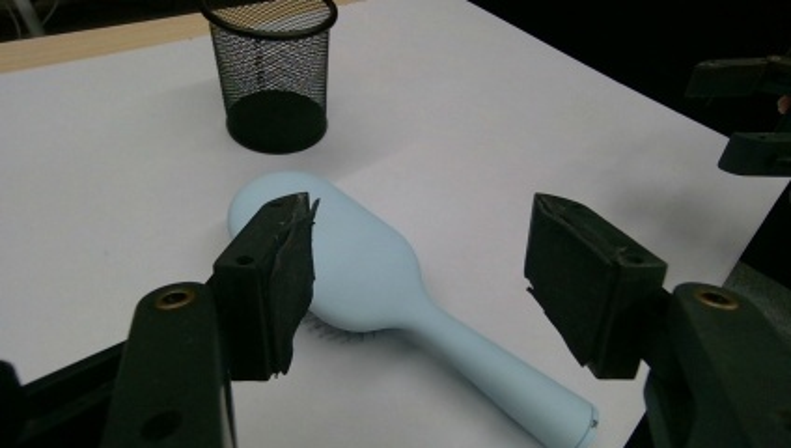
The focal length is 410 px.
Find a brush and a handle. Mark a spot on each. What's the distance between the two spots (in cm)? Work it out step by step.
Brush: pixel (372, 297), depth ≈ 20.7 cm
Handle: pixel (553, 413), depth ≈ 18.9 cm
Difference in the image plane ≈ 10.0 cm
Depth difference = 20.7 − 18.9 = 1.8 cm
Straight-line distance = √(difference in the image plane² + depth difference²) = √(10.0² + 1.8²) = 10.2 cm
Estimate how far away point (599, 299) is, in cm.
7.6
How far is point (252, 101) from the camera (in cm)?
28.6
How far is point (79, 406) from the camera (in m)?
0.062
